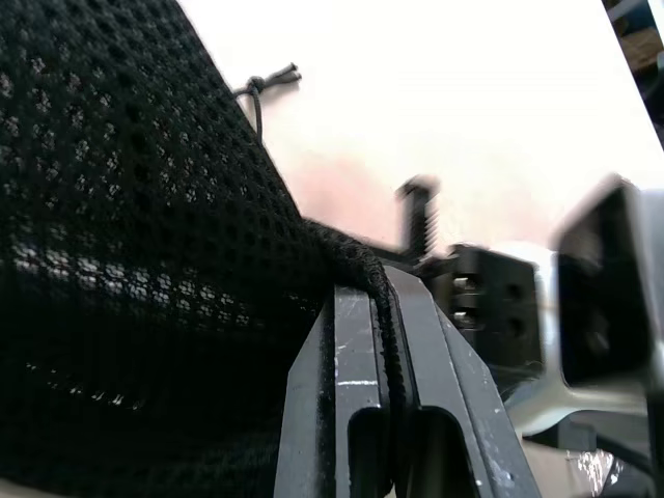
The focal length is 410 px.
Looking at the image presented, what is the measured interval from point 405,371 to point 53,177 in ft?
0.20

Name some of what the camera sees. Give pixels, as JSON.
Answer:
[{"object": "mesh fabric", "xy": [126, 260]}]

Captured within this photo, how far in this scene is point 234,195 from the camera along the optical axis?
72mm

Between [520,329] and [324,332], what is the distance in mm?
75

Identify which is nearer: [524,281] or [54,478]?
[54,478]

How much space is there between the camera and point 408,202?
0.14 m

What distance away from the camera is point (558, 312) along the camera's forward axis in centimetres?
11.6

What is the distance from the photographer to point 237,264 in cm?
7.6

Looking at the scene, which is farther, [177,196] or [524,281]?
[524,281]

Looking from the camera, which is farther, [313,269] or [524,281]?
[524,281]

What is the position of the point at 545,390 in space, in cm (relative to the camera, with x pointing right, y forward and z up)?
(6.4, 12.1, -4.2)

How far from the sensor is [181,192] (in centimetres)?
6.8

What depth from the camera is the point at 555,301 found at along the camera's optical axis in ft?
0.39

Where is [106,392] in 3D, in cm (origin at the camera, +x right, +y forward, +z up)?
(-4.3, 7.7, -2.7)

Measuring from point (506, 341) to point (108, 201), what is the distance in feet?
0.34

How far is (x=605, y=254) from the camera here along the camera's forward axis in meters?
0.09

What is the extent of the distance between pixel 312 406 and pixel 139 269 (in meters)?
0.04

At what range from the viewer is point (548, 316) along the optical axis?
120 mm
